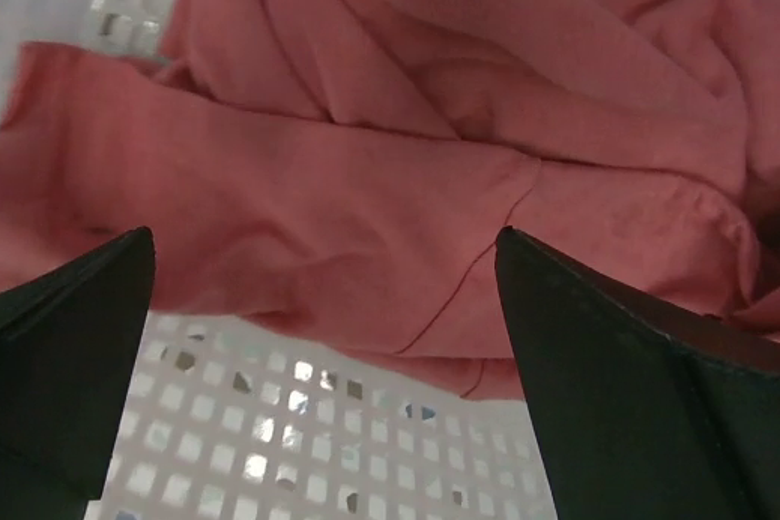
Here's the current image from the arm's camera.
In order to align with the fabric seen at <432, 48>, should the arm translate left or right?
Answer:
Easy: right.
